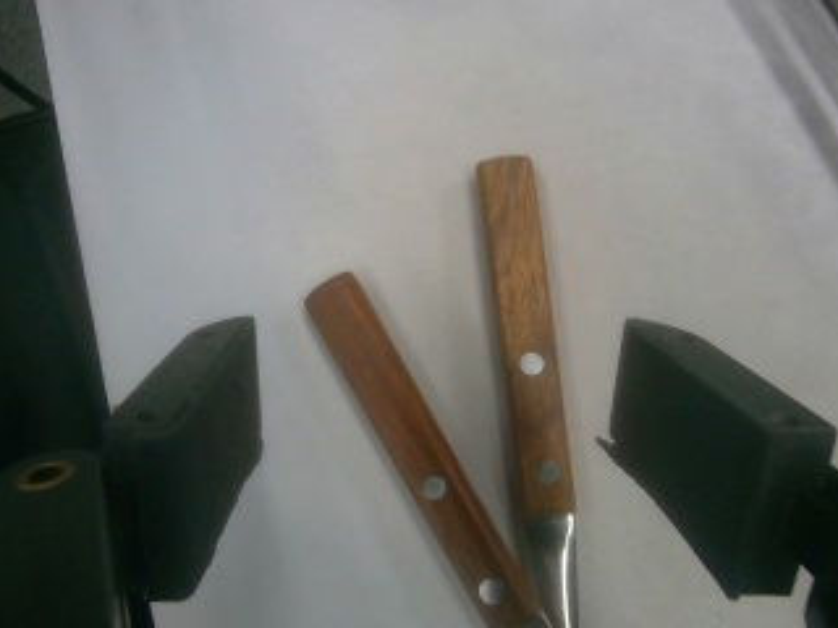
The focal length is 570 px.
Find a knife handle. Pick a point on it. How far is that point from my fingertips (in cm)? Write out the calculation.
Where the fingertips would meet: pixel (429, 358), depth ≈ 11.2 cm
Knife handle: pixel (341, 310), depth ≈ 15.5 cm
Ahead = object depth − fingertip depth = 15.5 − 11.2 = 4.3 cm
Right of the fingertips ≈ -2.0 cm
Down from the fingertips ≈ -1.0 cm
Distance = √(ahead² + right² + down²) = √(4.3² + (-2.0)² + (-1.0)²) = 4.8 cm
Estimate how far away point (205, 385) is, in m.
0.078
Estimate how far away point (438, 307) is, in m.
0.164
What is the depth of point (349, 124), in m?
0.180
